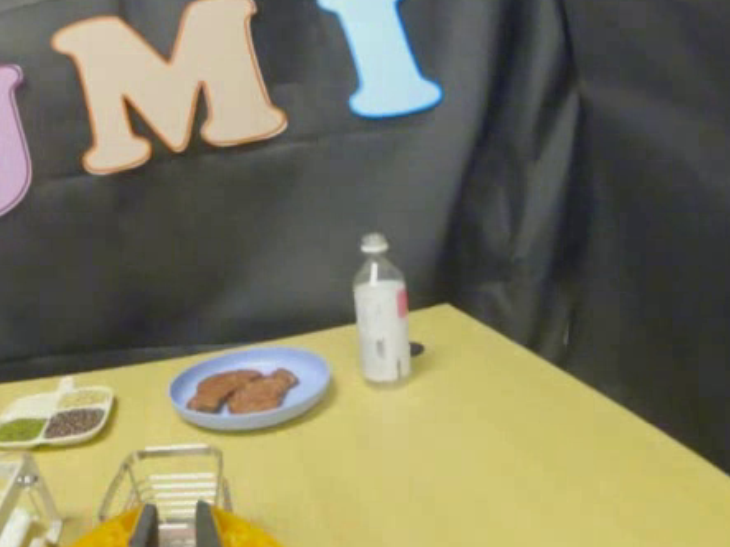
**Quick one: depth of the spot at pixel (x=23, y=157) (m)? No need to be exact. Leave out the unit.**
0.80

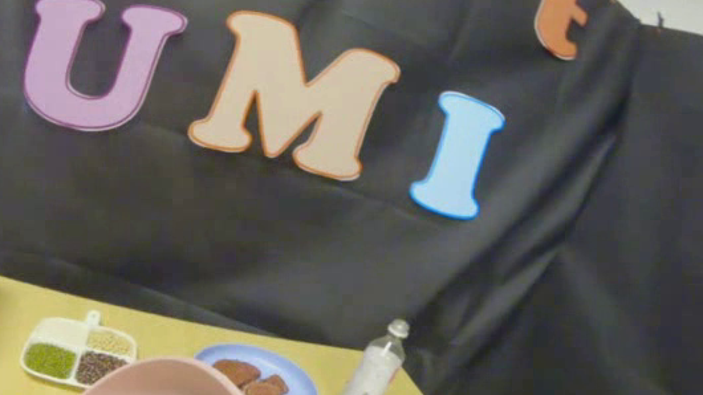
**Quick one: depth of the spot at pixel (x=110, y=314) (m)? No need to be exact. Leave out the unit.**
0.66

